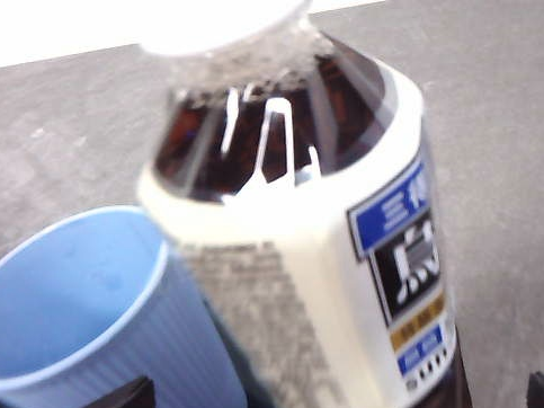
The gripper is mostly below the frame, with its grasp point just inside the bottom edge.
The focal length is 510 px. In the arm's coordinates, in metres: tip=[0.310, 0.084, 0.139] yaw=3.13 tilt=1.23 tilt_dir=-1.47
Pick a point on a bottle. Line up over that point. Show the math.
Bottle: at (320, 283)
Where the gripper would land: (344, 391)
Error right in the picture ≈ 0.007 m, ignoring height (the point only appears left of the landing spot because of the viewpoint)
Error up in the picture ≈ -0.004 m
Picture right, in the arm's axes = (cos(yaw), sin(yaw)) = (cos(3.13), sin(3.13)) = (-1.000, 0.012)
Picture up, in the arm's axes = (-sin(yaw), cos(yaw)) = (-0.012, -1.000)
Move = error right · picture right + error up · picture up = 0.007 · (-1.000, 0.012) + (-0.004) · (-0.012, -1.000) = (-0.007, 0.004) m
New position = tip + move = (0.310, 0.084) + (-0.007, 0.004) = (0.303, 0.088) m
Length of the move = √((-0.007)² + 0.004²) = 0.008 m
Already lined up (within 0.02 m)? 0.008 < 0.02, so yes
